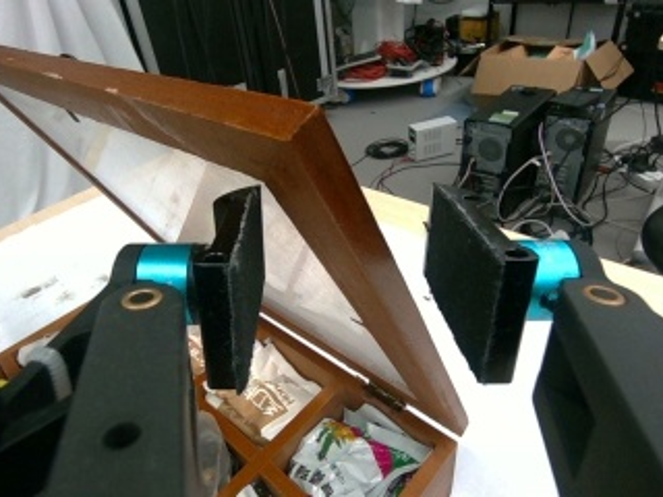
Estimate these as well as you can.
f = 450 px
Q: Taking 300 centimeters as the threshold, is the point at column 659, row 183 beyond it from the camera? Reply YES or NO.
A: NO
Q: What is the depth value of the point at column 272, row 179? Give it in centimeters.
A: I'd estimate 9.9 centimeters.
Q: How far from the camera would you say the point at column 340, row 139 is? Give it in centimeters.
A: The point at column 340, row 139 sits about 249.2 centimeters away.
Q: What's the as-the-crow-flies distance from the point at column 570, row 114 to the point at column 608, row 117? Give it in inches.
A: Around 7.6 inches, point to point.
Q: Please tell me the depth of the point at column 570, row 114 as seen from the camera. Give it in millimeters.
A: Maybe 1525 millimeters.
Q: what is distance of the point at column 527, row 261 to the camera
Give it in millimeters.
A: 81 millimeters, roughly.
